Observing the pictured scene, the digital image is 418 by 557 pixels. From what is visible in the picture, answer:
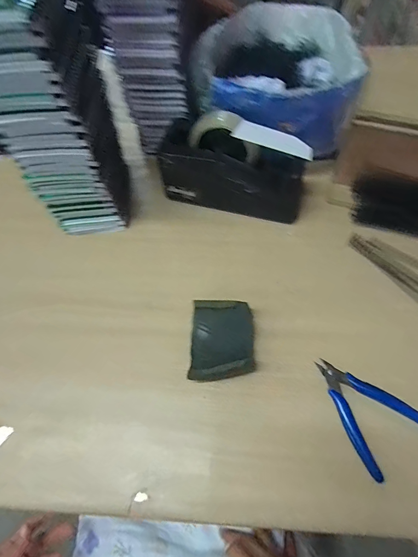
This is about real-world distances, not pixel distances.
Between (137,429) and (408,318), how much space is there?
347mm

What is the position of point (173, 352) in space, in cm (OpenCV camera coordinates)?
(-4.4, 9.1, 40.0)

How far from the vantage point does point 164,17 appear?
0.366 m

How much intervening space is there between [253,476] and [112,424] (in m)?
0.162

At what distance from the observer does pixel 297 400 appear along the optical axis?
362mm

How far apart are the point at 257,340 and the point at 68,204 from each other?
0.309m

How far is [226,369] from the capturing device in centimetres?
34.9

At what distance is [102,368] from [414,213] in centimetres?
48.1

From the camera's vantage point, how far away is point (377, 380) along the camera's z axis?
1.194ft

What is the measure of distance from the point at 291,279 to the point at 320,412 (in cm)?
16.9

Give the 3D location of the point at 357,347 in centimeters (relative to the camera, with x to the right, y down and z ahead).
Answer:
(17.7, 8.2, 38.5)

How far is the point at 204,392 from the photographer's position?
375 mm

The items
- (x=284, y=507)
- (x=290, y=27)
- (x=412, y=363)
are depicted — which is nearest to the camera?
(x=284, y=507)

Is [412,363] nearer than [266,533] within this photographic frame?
Yes

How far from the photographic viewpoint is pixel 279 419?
354 millimetres

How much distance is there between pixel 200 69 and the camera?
1.416 ft

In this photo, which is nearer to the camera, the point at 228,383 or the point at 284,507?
the point at 284,507

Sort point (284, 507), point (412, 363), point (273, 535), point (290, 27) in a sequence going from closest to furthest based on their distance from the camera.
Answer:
point (284, 507) < point (412, 363) < point (273, 535) < point (290, 27)

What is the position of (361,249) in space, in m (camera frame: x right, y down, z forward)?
(0.209, -0.040, 0.445)

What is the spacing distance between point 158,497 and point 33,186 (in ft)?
1.248

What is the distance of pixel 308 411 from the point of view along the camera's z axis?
0.355 m

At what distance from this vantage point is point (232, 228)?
46.4cm
